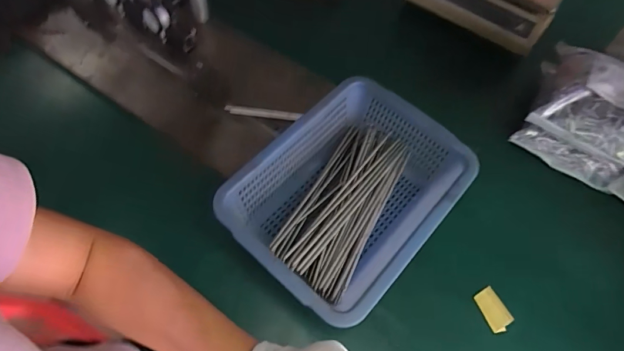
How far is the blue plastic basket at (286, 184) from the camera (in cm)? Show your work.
Opposite edges: (415, 106), (273, 276)
Physical size ≈ 31.1 cm
Size in pixels = √((415 − 273)² + (276 − 106)²) = 222 px
Focal length ≈ 390 px
Depth = focal length × physical size / size in pixels = 390 × 31.1 / 222 = 54.6 cm
